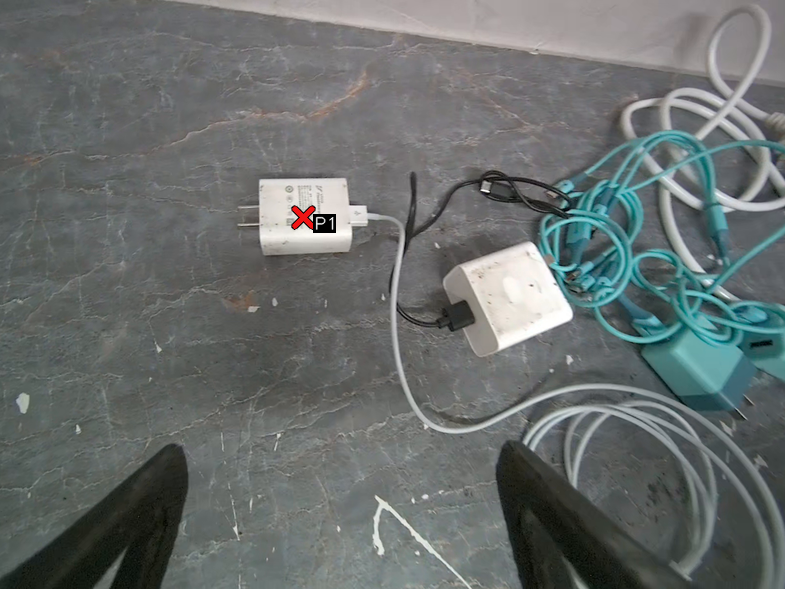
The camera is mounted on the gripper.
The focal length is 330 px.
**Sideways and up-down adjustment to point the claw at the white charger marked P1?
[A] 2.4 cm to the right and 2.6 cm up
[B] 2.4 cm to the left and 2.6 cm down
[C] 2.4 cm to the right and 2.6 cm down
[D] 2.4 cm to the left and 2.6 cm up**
[D]

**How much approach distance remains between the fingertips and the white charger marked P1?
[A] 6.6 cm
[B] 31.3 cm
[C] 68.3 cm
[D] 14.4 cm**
[D]

